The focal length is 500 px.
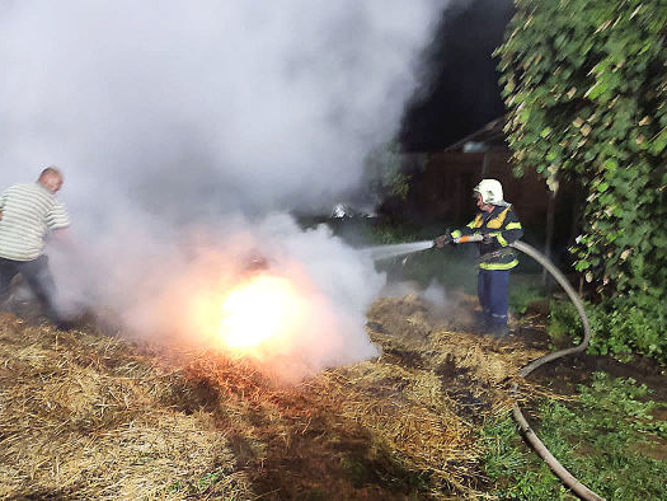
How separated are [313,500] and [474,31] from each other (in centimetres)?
976

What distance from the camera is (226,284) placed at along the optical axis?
557cm

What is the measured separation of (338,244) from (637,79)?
379cm

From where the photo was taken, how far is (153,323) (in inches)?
219

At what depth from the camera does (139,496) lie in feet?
10.0

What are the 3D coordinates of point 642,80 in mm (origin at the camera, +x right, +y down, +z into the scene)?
(3299, -1813, 5374)

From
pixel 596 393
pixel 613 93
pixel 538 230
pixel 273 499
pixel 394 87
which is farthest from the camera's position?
pixel 538 230

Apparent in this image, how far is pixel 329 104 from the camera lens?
625 cm

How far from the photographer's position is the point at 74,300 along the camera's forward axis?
232 inches

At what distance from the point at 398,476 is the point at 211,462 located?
49.8 inches

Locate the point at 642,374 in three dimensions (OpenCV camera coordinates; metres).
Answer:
(3.08, 1.24, 5.02)

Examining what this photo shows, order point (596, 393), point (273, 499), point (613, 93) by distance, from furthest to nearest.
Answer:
point (613, 93)
point (596, 393)
point (273, 499)

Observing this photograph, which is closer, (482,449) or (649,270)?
(482,449)

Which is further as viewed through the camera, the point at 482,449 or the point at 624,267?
the point at 624,267

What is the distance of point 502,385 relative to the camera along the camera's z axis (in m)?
4.60

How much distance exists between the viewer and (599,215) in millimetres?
5923

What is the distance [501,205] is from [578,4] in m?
2.23

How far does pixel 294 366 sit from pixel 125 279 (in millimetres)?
2664

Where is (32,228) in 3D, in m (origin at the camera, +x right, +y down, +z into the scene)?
(-3.08, -0.23, 5.08)

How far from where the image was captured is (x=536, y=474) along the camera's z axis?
11.0 ft

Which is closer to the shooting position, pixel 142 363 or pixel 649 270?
pixel 142 363

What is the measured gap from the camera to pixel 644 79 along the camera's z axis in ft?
17.7

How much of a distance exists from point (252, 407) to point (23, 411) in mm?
1743
